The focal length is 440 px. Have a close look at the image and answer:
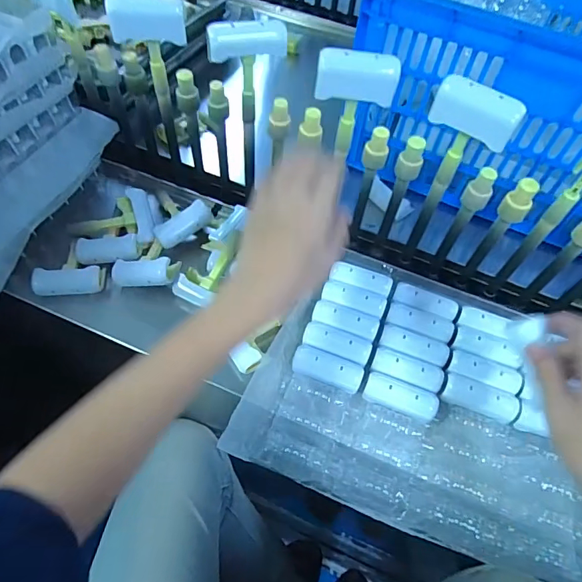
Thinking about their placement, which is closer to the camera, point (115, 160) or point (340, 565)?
point (115, 160)

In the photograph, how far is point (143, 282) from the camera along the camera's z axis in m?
0.520

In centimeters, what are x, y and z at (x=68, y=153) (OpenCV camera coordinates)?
(-28.1, -17.3, 55.9)

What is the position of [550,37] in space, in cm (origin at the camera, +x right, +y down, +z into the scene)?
(27.7, -27.1, 47.4)

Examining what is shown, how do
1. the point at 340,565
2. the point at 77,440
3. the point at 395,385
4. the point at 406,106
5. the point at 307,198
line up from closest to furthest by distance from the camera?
the point at 77,440 < the point at 307,198 < the point at 395,385 < the point at 406,106 < the point at 340,565

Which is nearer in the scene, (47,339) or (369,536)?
(47,339)

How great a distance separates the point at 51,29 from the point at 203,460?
0.543 m

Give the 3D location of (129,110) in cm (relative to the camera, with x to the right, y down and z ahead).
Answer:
(-21.7, -24.3, 59.6)

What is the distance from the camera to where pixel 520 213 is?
45.0cm

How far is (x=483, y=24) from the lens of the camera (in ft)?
1.610

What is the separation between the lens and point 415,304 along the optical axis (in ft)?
1.729

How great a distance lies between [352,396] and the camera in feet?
1.604

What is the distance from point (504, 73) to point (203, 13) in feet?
1.888

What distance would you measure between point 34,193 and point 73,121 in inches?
4.35

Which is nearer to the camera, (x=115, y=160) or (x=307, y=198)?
(x=307, y=198)

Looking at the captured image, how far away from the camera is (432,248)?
579 mm

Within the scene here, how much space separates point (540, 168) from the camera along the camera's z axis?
585mm

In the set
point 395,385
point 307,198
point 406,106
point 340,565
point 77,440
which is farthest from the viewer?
point 340,565

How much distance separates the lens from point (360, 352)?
19.29 inches

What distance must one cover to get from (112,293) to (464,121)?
0.446 meters

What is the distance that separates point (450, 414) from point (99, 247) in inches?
17.90

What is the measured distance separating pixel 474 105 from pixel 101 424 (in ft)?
1.344

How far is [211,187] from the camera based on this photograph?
62.4cm
